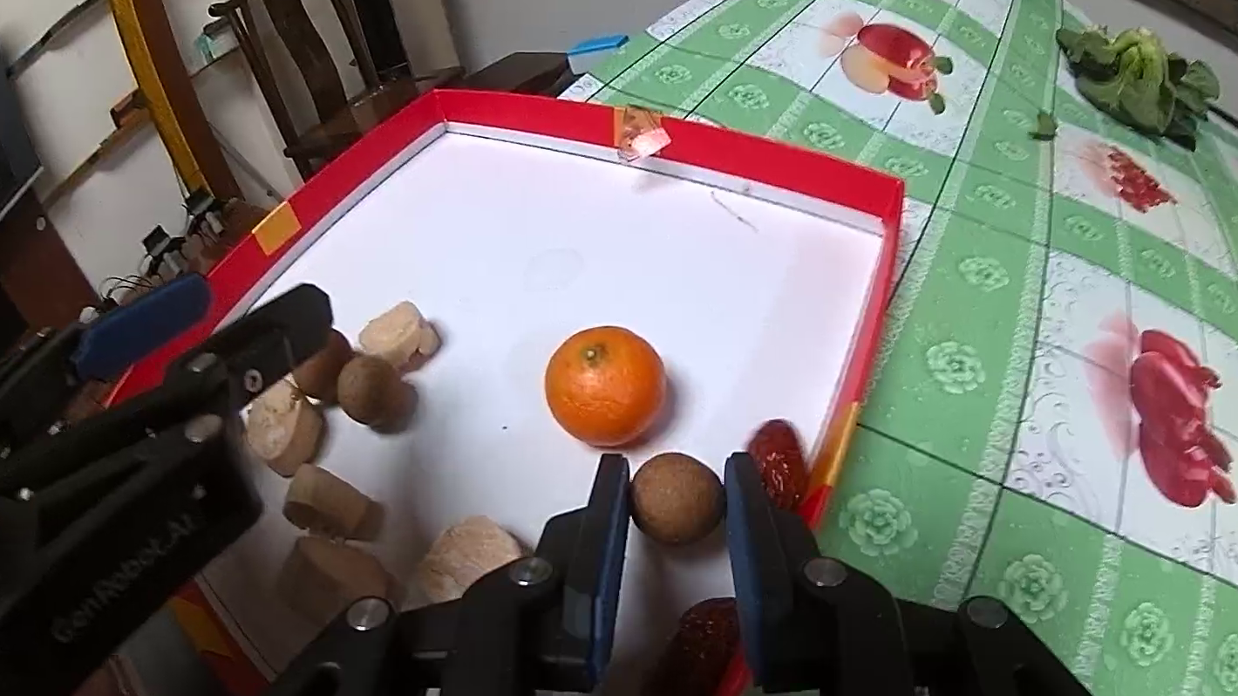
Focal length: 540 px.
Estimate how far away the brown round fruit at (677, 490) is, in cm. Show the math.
True span: about 2.0 cm
Endpoints: (677, 453), (677, 546)
Span in the image = 546 - 453 = 93 px
Depth = focal length * true span / span in the image = 540 * 2.0 / 93 = 11.6 cm
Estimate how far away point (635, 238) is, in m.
0.21
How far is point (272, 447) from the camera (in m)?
0.14
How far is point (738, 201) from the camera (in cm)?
22.5
